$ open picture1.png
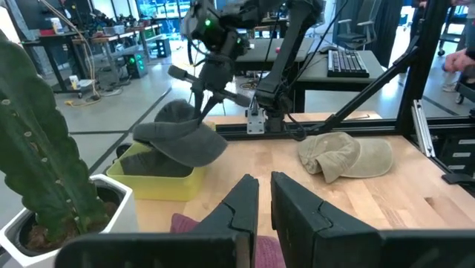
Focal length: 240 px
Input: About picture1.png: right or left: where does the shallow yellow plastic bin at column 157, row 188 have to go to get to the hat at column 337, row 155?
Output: right
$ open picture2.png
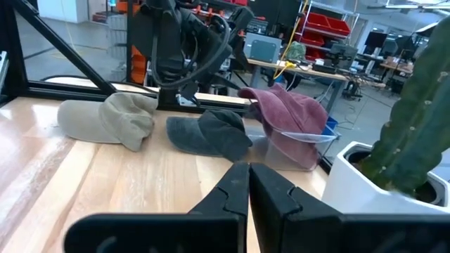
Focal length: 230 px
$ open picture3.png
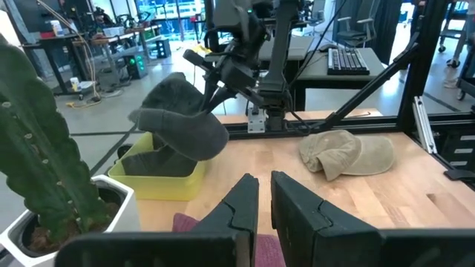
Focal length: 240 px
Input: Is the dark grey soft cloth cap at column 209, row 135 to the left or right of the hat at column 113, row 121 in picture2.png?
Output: right
